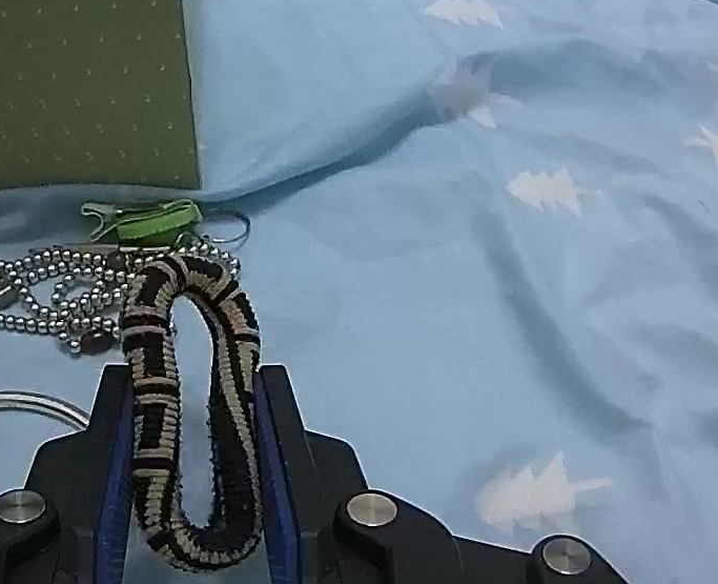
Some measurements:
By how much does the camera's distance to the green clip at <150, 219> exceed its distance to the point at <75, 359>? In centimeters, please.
by 2.6 centimetres
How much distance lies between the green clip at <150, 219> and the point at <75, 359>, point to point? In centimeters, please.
About 5.0 centimetres apart.
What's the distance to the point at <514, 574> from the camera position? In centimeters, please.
Roughly 7.9 centimetres from the viewpoint.
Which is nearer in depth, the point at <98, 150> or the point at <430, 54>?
That would be the point at <98, 150>.
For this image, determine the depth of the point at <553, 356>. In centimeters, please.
That's 17.2 centimetres.
